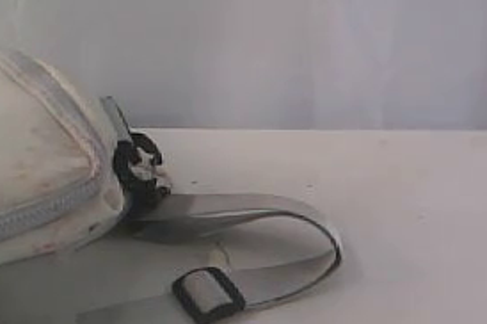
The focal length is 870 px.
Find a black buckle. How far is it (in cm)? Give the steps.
Pixel: (203, 291)
Edges: (185, 311), (229, 281)
Size in pixels = √((229 − 185)² + (311 − 281)²) = 53 px
Real size ≈ 3.2 cm
Depth = focal length × real size ÷ size in pixels = 870 × 3.2 ÷ 53 = 52.5 cm
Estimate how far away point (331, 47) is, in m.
0.760
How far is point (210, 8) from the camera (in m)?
0.741
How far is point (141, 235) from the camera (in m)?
0.577
